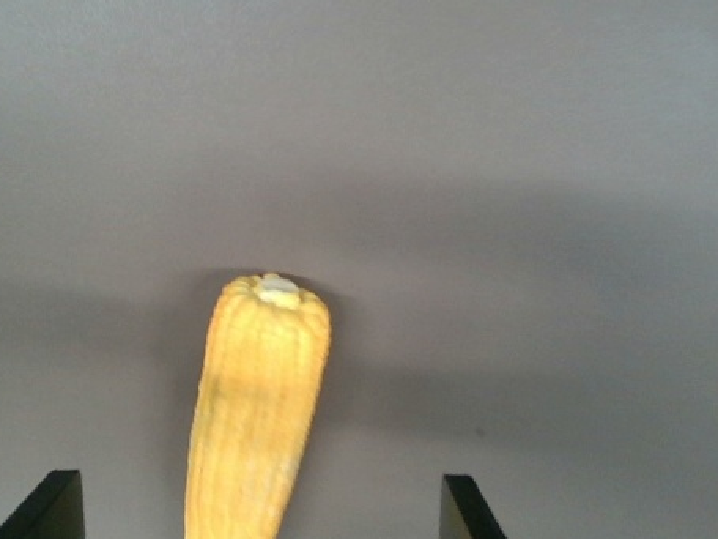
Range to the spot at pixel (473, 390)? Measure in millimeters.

299mm

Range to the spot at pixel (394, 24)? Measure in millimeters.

250mm

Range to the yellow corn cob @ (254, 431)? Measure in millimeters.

246mm

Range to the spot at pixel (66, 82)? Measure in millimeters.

247mm

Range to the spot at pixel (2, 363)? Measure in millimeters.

280mm

